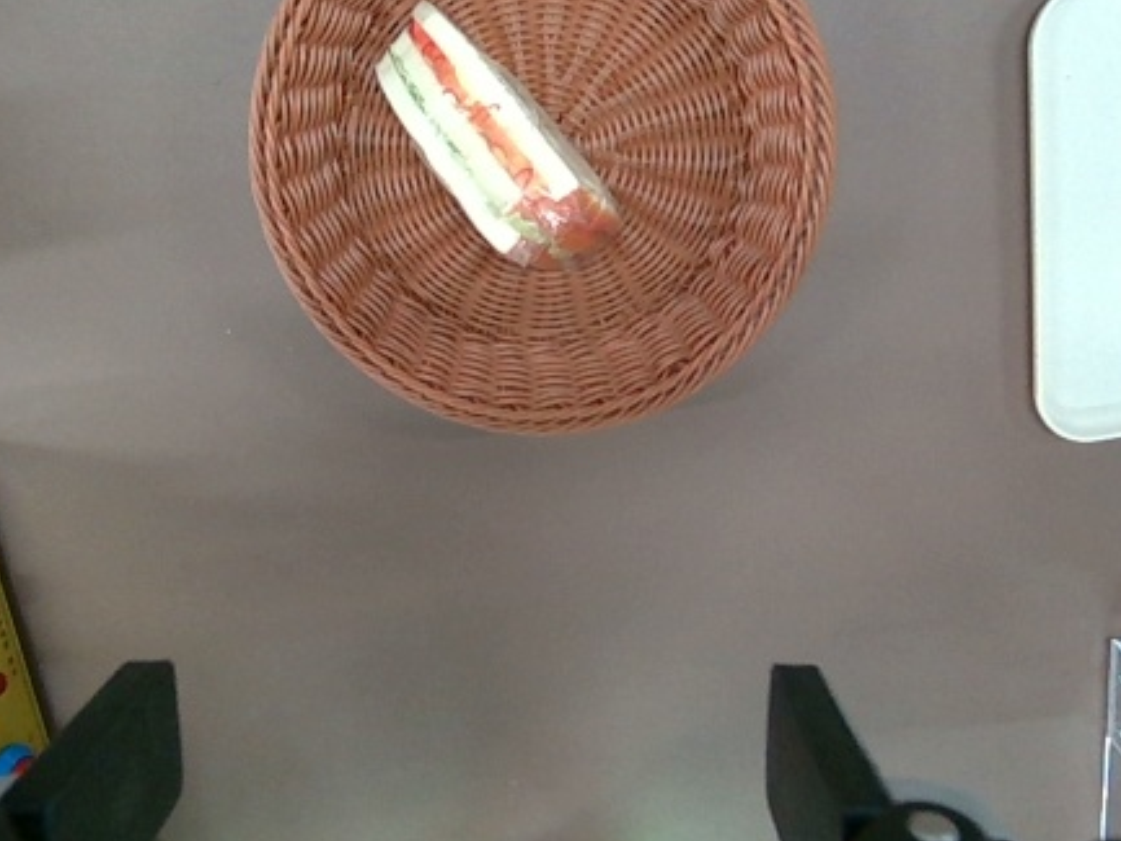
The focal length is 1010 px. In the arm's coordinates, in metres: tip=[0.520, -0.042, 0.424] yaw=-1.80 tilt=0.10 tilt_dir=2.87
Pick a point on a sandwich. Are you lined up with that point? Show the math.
Sandwich: pixel (495, 141)
Where the gripper would land: (532, 260)
Offset right in the picture ≈ -0.013 m
Offset up in the picture ≈ 0.070 m
Picture right, in the arm's axes = (cos(yaw), sin(yaw)) = (cos(-1.80), sin(-1.80)) = (-0.227, -0.974)
Picture up, in the arm's axes = (-sin(yaw), cos(yaw)) = (0.974, -0.227)
Move = offset right × picture right + offset up × picture up = -0.013 × (-0.227, -0.974) + 0.070 × (0.974, -0.227) = (0.071, -0.003) m
Goal = tip + move = (0.520, -0.042) + (0.071, -0.003) = (0.591, -0.045) m
Distance to move = √(0.071² + (-0.003)²) = 0.071 m
Lined up (within 0.02 m)? 0.071 ≥ 0.02, so no
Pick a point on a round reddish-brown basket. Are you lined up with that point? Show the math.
Round reddish-brown basket: pixel (718, 257)
Where the gripper would land: (532, 260)
Offset right in the picture ≈ 0.103 m
Offset up in the picture ≈ 0.002 m
Picture right, in the arm's axes = (cos(yaw), sin(yaw)) = (cos(-1.80), sin(-1.80)) = (-0.227, -0.974)
Picture up, in the arm's axes = (-sin(yaw), cos(yaw)) = (0.974, -0.227)
Move = offset right × picture right + offset up × picture up = 0.103 × (-0.227, -0.974) + 0.002 × (0.974, -0.227) = (-0.021, -0.101) m
Goal = tip + move = (0.520, -0.042) + (-0.021, -0.101) = (0.499, -0.143) m
Distance to move = √((-0.021)² + (-0.101)²) = 0.103 m
Lined up (within 0.02 m)? 0.103 ≥ 0.02, so no
